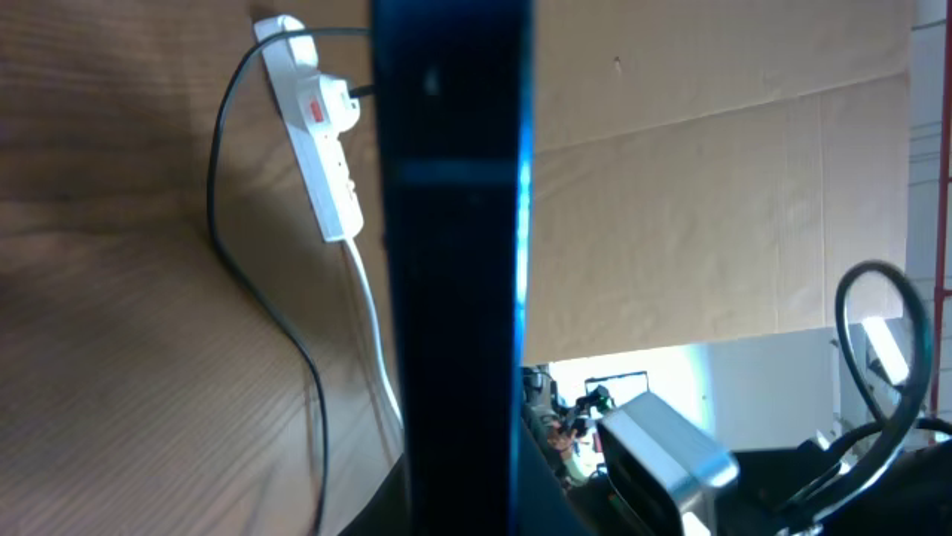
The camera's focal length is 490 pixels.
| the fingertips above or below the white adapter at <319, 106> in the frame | below |
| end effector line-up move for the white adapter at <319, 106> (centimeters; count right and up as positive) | (-14.2, +1.3) |
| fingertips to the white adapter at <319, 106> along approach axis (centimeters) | 37.3 |
